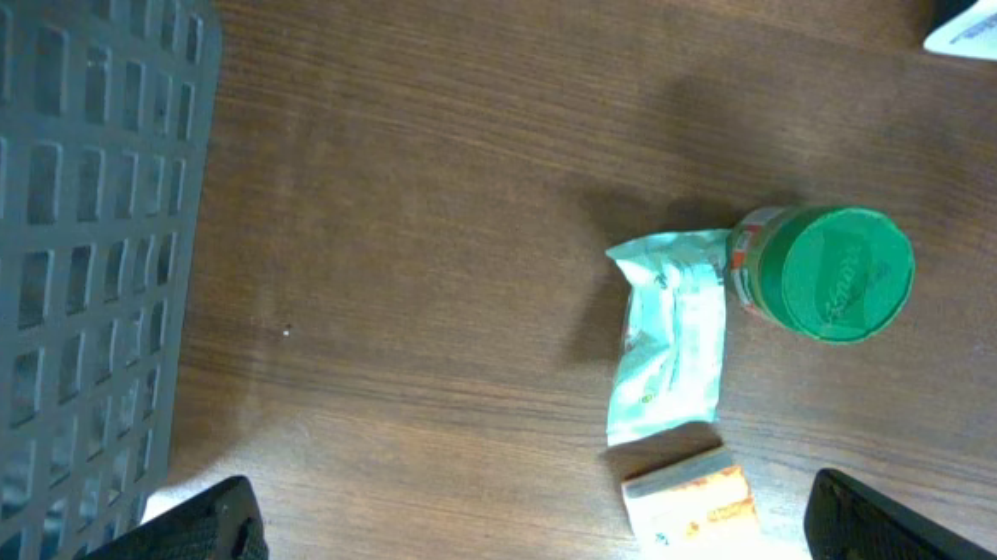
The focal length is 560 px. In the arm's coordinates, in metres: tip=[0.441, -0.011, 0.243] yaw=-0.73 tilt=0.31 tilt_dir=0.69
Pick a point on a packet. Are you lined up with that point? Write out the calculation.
Packet: pixel (670, 263)
Where the gripper would land: (516, 302)
Error right in the picture: about 0.082 m
Error up in the picture: about 0.029 m
Picture right, in the arm's axes = (cos(yaw), sin(yaw)) = (cos(-0.73), sin(-0.73)) = (0.745, -0.667)
Picture up, in the arm's axes = (-sin(yaw), cos(yaw)) = (0.667, 0.745)
Move = error right * picture right + error up * picture up = 0.082 * (0.745, -0.667) + 0.029 * (0.667, 0.745) = (0.080, -0.033) m
Goal = tip + move = (0.441, -0.011) + (0.080, -0.033) = (0.521, -0.044) m
Length of the move = sqrt(0.080^2 + (-0.033)^2) = 0.087 m
Lined up (within 0.02 m)? 0.087 >= 0.02, so no
